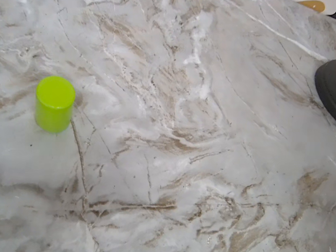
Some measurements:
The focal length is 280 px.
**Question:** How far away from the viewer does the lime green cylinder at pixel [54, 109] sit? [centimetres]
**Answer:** 21.4

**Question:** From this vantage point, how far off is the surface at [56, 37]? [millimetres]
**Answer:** 289

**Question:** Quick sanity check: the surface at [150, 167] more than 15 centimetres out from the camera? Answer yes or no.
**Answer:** yes

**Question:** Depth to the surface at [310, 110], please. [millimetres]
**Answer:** 402

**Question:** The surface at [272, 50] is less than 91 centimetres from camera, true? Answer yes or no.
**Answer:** yes

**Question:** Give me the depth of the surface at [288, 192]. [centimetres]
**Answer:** 31.8

